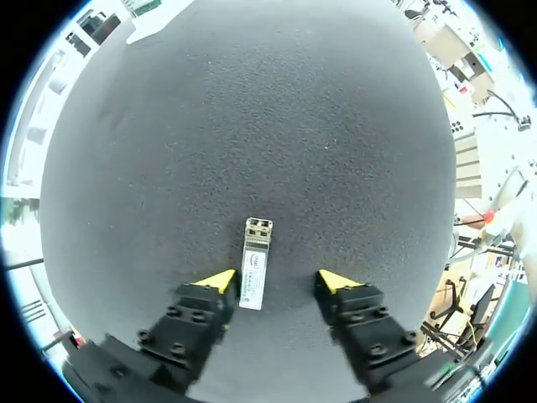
Q1. Estimate the camera's range to the optical module. Use m. Roughly is fine.
A1. 0.09 m

Q2. 0.03 m wide hole, the optical module pass or not
Answer yes or no.
A2. yes

